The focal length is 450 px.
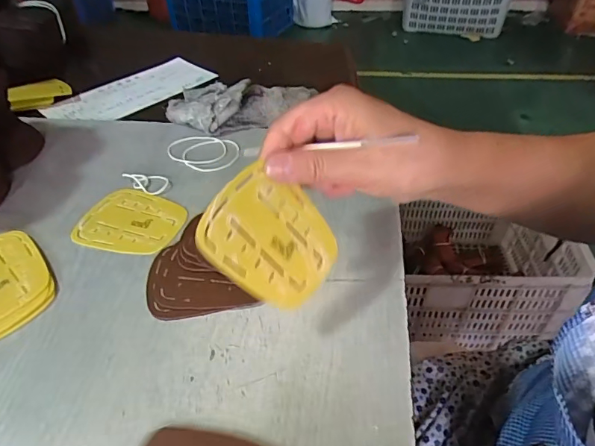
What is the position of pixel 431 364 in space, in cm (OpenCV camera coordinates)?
(12.8, 13.6, 42.7)

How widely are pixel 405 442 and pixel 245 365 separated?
0.104 m

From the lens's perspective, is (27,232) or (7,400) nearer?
(7,400)

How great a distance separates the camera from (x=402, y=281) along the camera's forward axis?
0.325 m

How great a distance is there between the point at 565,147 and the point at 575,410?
18.7 centimetres

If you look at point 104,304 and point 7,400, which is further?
point 104,304

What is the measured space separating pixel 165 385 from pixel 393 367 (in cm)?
14.1

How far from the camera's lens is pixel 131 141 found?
47.0 cm

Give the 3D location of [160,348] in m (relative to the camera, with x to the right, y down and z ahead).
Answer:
(-0.090, 0.083, 0.294)

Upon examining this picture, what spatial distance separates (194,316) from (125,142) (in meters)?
0.244

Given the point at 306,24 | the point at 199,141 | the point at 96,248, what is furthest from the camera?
the point at 306,24

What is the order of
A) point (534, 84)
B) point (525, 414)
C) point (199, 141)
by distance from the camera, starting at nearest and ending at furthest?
point (525, 414), point (199, 141), point (534, 84)

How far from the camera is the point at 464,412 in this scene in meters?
0.388

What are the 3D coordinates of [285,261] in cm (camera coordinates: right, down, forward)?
(-0.8, 2.4, 27.9)

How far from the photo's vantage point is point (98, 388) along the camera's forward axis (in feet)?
0.893

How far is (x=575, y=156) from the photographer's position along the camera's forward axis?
312mm

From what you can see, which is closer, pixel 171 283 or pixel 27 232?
pixel 171 283

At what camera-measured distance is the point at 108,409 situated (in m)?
0.262

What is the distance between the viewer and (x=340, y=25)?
2.624 m

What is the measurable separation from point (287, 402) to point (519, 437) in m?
0.166

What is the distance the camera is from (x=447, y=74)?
2.258m

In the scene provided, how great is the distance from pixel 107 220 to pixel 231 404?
0.203 metres

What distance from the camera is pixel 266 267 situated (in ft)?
0.893
